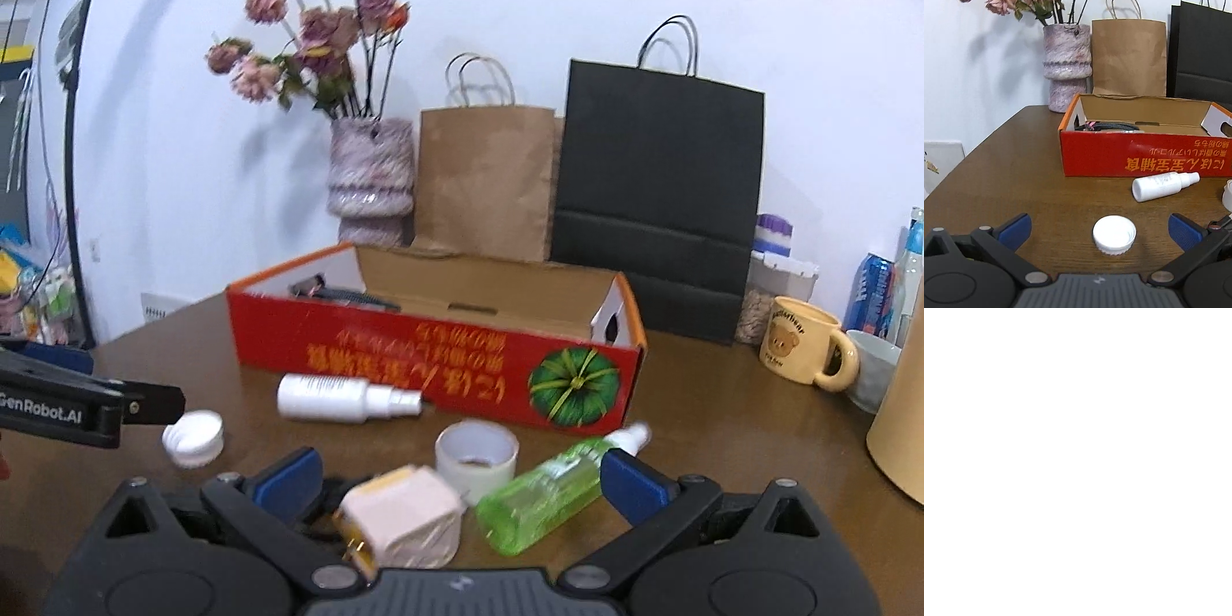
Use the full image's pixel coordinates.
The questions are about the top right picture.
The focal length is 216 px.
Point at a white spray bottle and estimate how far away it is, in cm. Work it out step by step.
Location: (1162, 186)
Opposite edges: (1163, 173), (1168, 196)
Apparent span = sqrt((1168 - 1163)**2 + (196 - 173)**2) = 24 px
Real span ~ 2.8 cm
Distance = focal length * real span / apparent span = 216 * 2.8 / 24 = 25.2 cm
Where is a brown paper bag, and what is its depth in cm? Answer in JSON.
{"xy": [1128, 58], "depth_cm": 52.3}
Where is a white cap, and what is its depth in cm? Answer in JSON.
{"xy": [1114, 234], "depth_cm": 19.4}
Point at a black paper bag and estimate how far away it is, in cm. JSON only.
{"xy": [1213, 61], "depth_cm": 46.0}
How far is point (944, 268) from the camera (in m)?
0.05
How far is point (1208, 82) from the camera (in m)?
0.49
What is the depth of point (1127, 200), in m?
0.26
